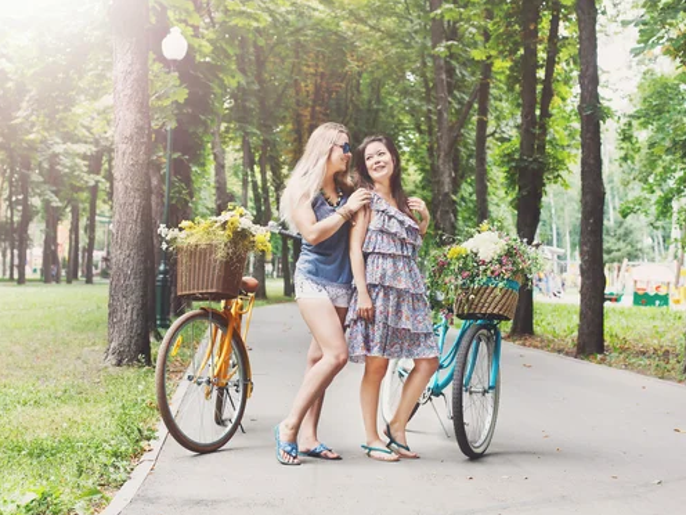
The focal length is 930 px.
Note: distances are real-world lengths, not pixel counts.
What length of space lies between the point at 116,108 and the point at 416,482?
23.3 feet

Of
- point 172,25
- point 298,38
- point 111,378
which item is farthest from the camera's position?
point 298,38

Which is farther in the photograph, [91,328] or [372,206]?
[91,328]

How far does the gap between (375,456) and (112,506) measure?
6.03 ft

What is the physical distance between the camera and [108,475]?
5276 millimetres

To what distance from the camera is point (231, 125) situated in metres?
25.5

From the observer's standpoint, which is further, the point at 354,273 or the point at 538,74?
the point at 538,74

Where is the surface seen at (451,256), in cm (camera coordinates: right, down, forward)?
(71, 0, 607)

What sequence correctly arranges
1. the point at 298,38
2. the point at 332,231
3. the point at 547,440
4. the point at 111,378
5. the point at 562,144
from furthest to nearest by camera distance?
1. the point at 298,38
2. the point at 562,144
3. the point at 111,378
4. the point at 547,440
5. the point at 332,231

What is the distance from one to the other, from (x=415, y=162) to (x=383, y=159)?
24.0 meters

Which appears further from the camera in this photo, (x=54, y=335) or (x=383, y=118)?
(x=383, y=118)

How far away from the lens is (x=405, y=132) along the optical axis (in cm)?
3042

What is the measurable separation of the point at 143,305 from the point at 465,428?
592 centimetres

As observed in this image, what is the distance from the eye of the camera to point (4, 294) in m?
31.3

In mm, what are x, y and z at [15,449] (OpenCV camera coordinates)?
(-2101, 1230, 5907)

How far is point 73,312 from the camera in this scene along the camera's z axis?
2140 cm

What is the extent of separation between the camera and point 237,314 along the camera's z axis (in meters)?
6.34

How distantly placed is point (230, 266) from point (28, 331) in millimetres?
11199

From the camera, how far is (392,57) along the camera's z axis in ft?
83.6

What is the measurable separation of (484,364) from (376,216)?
54.0 inches

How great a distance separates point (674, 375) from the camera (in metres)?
12.0

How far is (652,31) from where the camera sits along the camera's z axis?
38.5 feet

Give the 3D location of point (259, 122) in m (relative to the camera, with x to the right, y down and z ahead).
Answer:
(-2.47, -3.99, 27.38)
